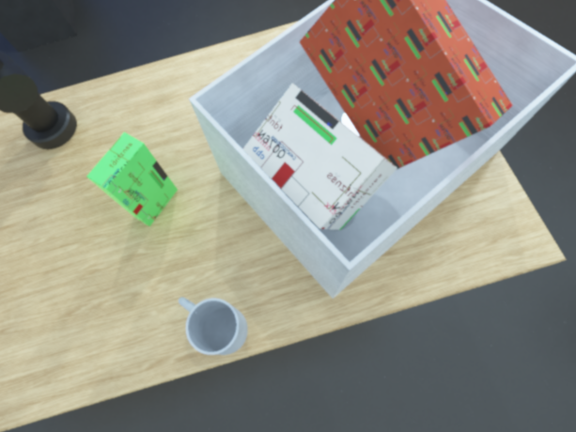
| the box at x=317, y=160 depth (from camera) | 44.4 centimetres |
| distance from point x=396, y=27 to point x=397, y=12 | 1.4 centimetres |
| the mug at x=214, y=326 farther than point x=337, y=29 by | 16.0 centimetres |
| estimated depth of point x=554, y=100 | 161.9 centimetres |
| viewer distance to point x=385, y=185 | 67.8 centimetres |
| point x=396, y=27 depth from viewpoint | 39.8 centimetres |
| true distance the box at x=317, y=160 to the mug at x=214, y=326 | 32.4 centimetres |
